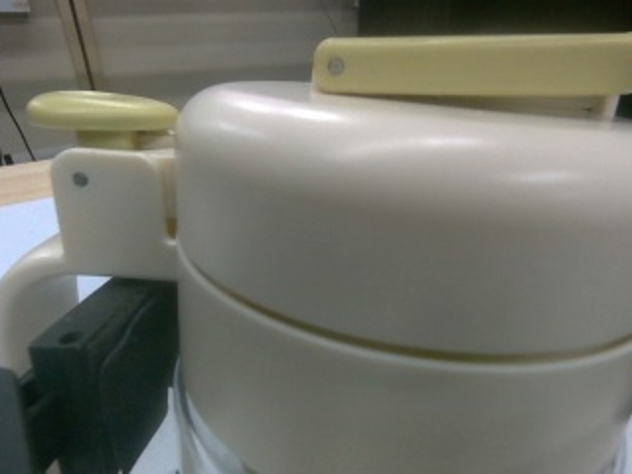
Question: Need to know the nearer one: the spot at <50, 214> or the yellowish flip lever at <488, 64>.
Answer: yellowish flip lever at <488, 64>

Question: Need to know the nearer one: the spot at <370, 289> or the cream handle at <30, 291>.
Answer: spot at <370, 289>

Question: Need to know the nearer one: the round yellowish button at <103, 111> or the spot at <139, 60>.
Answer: round yellowish button at <103, 111>

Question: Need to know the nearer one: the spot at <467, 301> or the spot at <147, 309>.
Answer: spot at <467, 301>

